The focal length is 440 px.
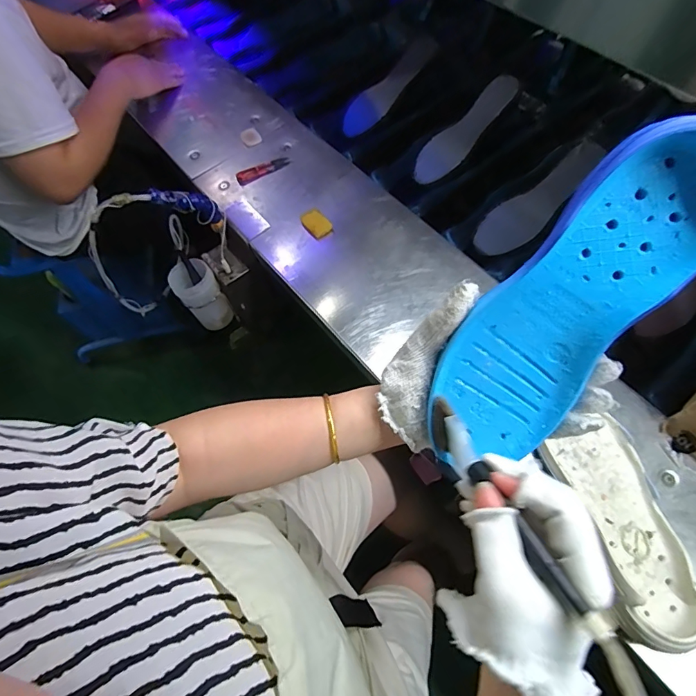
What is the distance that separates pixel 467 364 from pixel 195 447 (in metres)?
0.222

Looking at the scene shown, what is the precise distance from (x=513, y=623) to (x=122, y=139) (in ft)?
3.509

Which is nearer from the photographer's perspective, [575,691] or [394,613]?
[575,691]

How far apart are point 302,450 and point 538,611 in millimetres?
200

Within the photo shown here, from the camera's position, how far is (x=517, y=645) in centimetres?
22.7

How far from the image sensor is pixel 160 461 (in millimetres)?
324

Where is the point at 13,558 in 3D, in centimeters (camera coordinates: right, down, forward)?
(-14.6, 9.2, 19.2)

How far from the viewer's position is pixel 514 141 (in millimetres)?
866

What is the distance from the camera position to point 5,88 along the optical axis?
2.149ft

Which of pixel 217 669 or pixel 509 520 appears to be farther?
pixel 509 520

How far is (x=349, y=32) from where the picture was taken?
1083 mm

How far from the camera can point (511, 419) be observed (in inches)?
12.88

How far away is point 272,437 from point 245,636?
0.547 ft

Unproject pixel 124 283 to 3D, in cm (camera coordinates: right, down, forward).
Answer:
(-56.1, -16.2, 110.2)

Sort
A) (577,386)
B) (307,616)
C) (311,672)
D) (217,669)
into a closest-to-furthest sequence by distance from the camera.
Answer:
(217,669) < (311,672) < (307,616) < (577,386)

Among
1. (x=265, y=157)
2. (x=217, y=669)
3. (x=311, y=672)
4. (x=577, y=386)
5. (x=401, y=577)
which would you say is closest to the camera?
(x=217, y=669)

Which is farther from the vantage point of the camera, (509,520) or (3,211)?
(3,211)

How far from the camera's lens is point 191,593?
20.9 cm

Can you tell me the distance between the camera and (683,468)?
523 millimetres

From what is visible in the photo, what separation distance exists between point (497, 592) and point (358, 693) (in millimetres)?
113

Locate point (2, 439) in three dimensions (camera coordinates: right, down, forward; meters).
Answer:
(-0.179, 0.047, 0.227)

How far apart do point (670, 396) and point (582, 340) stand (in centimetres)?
42.8

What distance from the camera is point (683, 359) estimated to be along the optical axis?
0.634 meters
